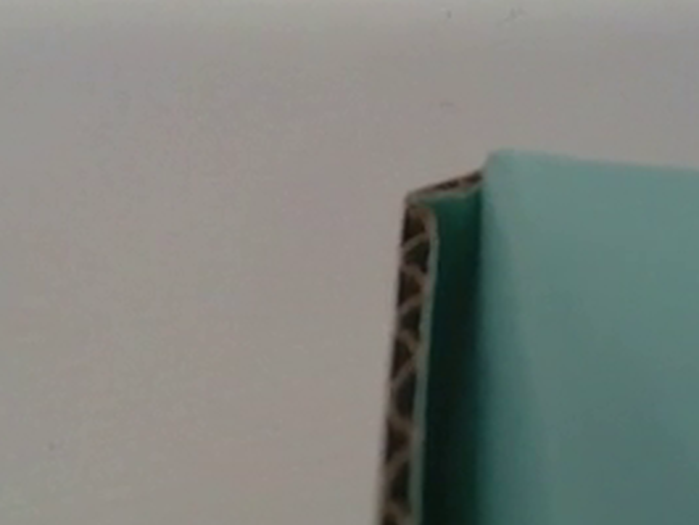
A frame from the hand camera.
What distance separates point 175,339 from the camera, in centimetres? 18.9 cm
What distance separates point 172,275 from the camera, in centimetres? 19.4 cm
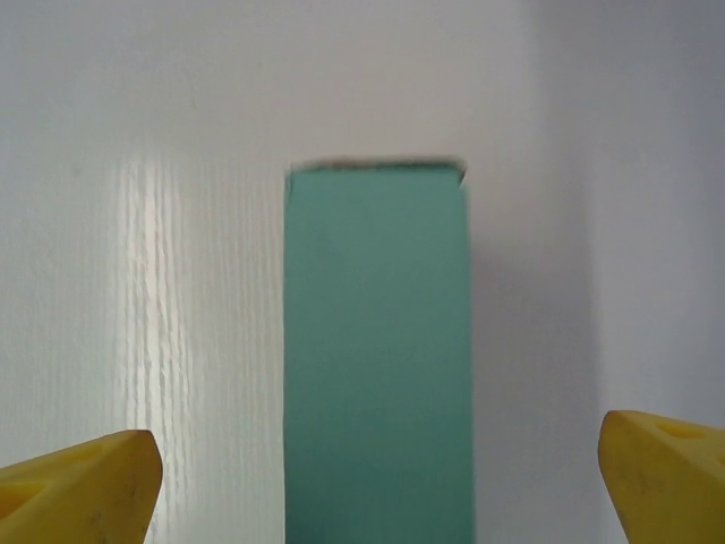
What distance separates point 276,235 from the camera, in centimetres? 19.8 cm
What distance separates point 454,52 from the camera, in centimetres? 20.3 cm
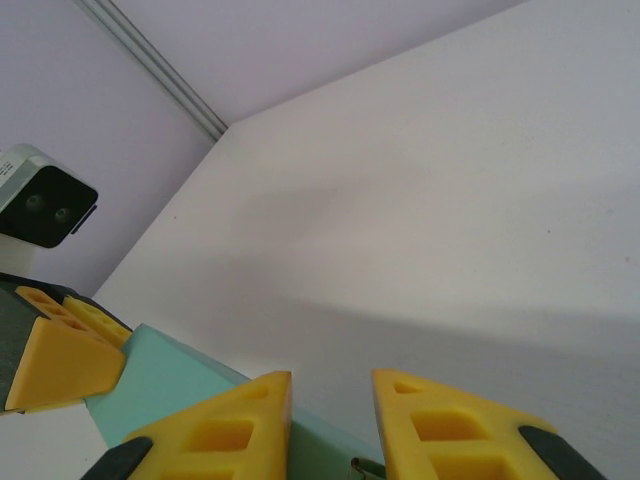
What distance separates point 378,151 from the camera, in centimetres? 36.1 cm
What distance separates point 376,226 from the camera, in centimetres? 29.1 cm
